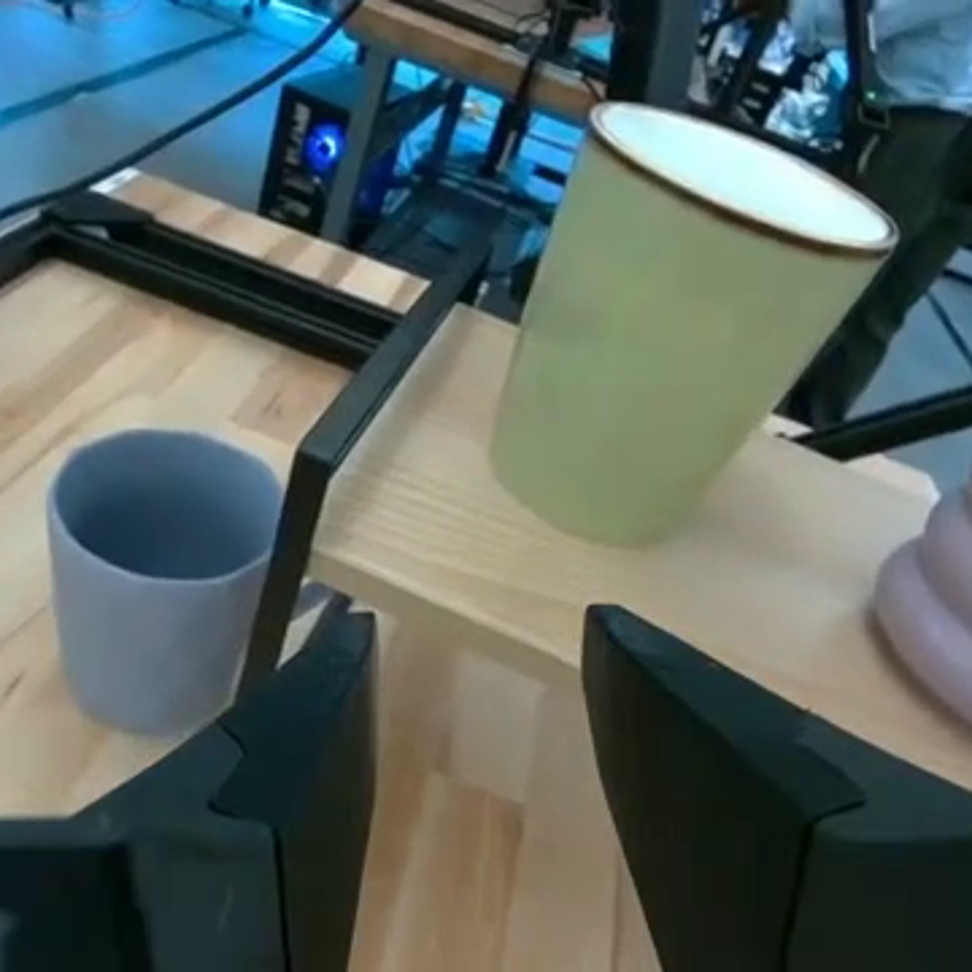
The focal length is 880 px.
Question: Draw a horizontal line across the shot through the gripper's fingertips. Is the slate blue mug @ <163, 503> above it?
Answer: yes

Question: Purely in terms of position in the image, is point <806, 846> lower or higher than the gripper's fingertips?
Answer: lower

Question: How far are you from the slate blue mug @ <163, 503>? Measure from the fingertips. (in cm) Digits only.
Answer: 27.8

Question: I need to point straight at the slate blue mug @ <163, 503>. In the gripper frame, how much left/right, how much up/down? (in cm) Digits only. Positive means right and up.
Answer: (-10.9, -7.2)

